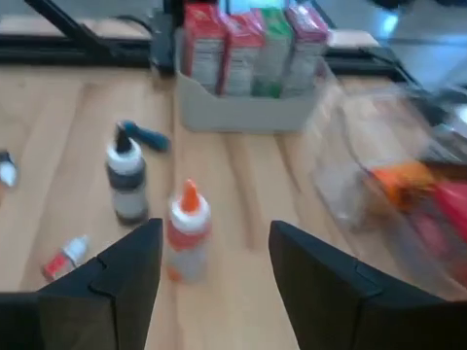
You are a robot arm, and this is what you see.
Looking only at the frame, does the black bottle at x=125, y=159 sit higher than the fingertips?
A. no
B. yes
B
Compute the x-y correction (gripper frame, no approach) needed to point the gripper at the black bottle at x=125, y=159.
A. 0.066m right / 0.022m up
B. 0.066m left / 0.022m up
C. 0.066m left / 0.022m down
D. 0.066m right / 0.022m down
C
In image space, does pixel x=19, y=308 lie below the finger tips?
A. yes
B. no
A
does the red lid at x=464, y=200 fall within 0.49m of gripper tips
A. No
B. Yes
B
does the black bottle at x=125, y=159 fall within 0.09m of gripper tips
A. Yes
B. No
B
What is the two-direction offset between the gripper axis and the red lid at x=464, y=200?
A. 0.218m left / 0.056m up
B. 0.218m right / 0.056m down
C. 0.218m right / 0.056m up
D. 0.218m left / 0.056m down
B
